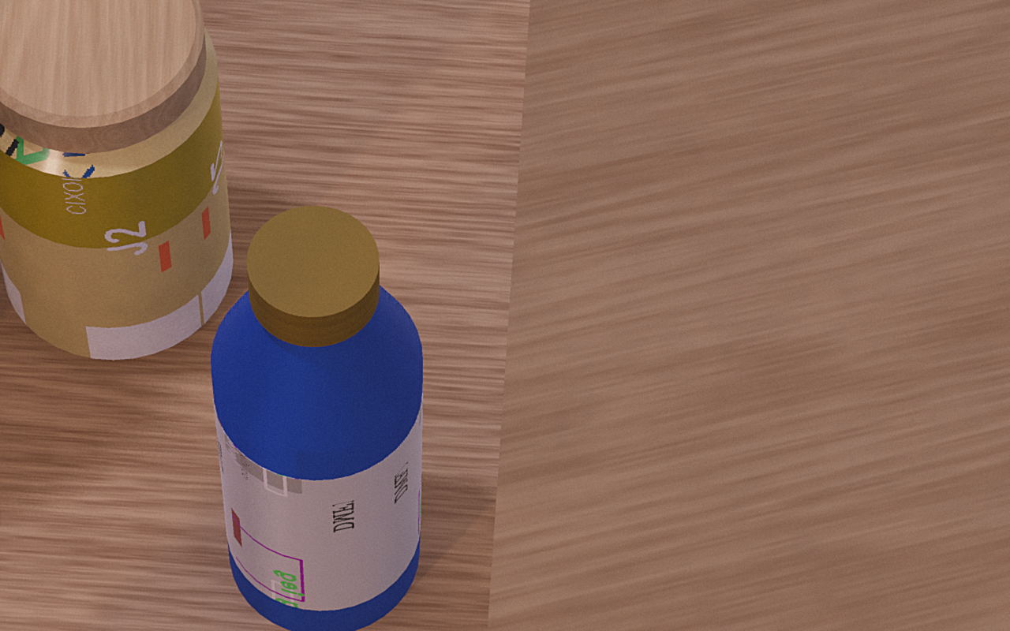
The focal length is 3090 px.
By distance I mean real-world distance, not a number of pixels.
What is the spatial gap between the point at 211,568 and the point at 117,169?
0.12 meters

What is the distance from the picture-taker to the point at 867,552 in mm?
1655

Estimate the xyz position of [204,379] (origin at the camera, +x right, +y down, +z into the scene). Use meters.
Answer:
(-0.082, 0.018, 0.845)

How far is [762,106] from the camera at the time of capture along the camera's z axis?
5.930 feet

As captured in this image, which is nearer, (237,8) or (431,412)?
(431,412)

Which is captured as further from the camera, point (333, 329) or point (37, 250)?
point (37, 250)

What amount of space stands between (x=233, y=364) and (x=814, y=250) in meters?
1.06

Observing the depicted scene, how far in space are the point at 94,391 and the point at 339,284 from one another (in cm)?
16.7

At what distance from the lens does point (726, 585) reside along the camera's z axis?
5.388 feet

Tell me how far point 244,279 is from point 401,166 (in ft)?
0.19

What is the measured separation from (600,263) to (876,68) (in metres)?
0.22

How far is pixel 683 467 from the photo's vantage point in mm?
1679

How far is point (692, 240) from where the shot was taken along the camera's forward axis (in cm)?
175.7

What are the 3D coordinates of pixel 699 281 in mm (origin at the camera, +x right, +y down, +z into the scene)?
(110, -19, 1743)

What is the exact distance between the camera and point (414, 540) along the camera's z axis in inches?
31.33

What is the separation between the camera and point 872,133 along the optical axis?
70.86 inches

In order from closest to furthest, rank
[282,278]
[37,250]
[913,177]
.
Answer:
[282,278]
[37,250]
[913,177]

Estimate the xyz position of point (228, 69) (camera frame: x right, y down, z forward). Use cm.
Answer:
(-8.1, -7.2, 90.0)

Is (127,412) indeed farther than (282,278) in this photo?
Yes

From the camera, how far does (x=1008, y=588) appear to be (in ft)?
5.40

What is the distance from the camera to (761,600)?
163.8 cm

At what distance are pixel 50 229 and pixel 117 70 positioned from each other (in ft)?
0.17

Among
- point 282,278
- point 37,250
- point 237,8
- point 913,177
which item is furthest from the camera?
point 913,177
